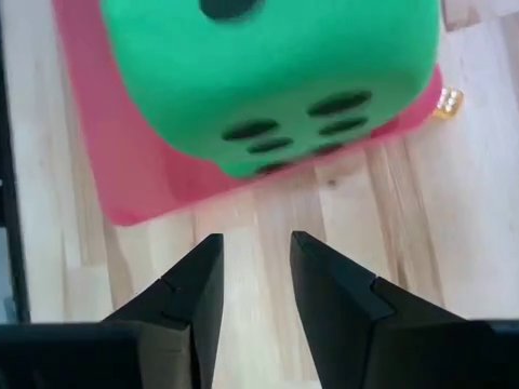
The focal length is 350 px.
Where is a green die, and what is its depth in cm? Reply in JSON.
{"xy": [267, 80], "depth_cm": 8.2}
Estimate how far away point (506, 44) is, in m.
0.190
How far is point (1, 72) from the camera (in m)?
0.341
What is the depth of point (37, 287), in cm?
31.9
